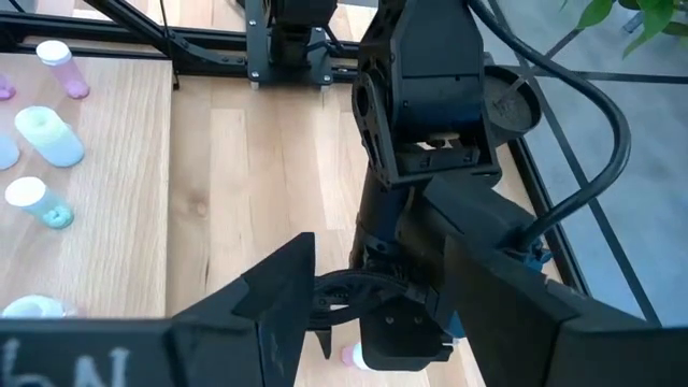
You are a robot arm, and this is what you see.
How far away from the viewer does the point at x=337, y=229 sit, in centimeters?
Depth: 45.3 cm.

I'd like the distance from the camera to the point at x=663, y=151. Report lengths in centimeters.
It's about 217.4 cm away.

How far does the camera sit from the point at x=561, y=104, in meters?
That's 2.149 m.

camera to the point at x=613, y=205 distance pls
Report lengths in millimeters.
Around 1862 mm.

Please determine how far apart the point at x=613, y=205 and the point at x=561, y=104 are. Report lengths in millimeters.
That's roughly 697 mm.

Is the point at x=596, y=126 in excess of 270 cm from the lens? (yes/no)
no

